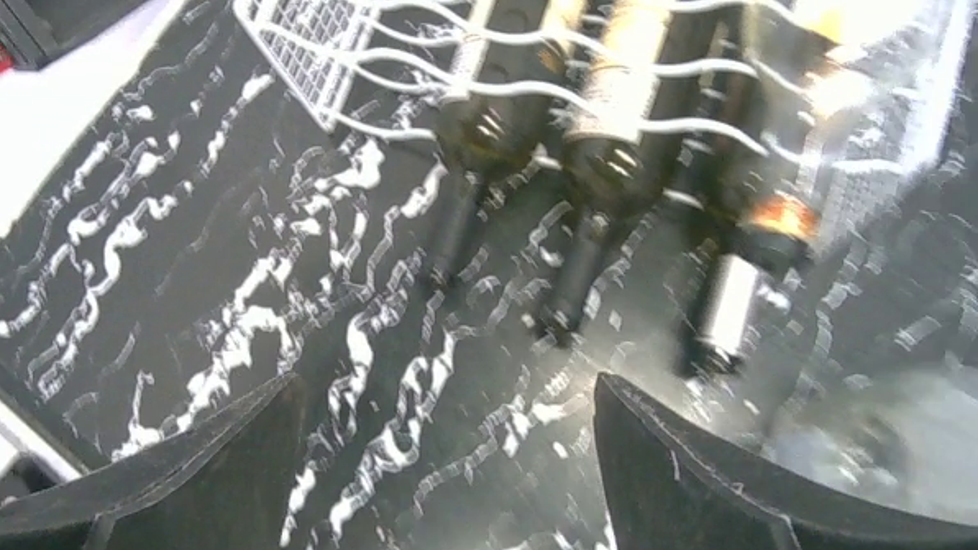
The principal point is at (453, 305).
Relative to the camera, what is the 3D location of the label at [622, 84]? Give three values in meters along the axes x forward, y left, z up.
[0.388, -0.102, 0.134]

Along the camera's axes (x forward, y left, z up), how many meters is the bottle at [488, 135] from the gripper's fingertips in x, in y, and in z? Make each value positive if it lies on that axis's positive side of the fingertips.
[0.269, -0.024, 0.130]

